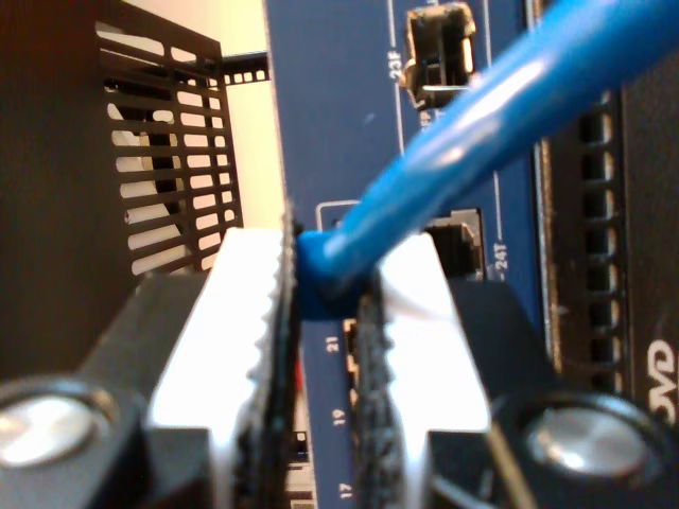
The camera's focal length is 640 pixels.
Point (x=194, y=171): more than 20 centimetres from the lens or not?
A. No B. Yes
B
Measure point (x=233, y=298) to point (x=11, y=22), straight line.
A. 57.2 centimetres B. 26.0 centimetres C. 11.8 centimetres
B
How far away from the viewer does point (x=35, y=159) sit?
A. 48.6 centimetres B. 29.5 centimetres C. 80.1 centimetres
B
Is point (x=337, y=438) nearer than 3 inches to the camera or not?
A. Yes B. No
B
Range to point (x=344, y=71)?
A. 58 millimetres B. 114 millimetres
B
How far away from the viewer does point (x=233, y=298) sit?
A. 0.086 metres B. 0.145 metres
A
